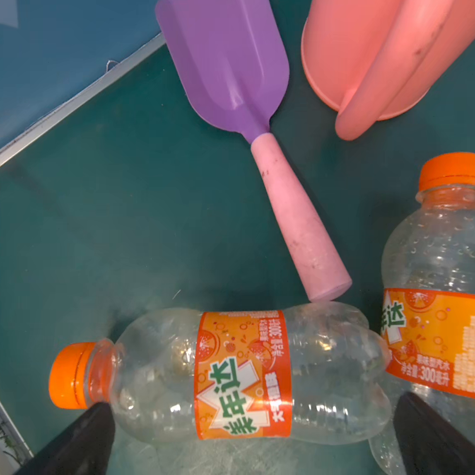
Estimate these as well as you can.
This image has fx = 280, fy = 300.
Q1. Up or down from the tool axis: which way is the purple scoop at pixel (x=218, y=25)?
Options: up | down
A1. up

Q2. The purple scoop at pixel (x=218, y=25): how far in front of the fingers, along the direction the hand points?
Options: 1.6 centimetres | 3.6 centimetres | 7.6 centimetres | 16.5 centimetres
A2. 16.5 centimetres

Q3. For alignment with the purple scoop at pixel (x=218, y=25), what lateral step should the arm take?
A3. 1.8 centimetres left.

